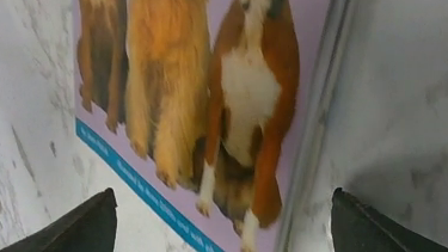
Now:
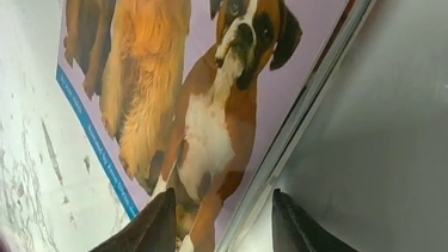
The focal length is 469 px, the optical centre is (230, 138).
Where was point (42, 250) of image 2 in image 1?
out of view
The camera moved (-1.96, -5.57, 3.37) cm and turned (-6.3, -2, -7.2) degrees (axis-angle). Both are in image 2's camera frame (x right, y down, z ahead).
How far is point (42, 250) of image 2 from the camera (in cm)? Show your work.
Same point in image 1: out of view, so can't triangulate
Depth by eye ≈ 39.7 cm
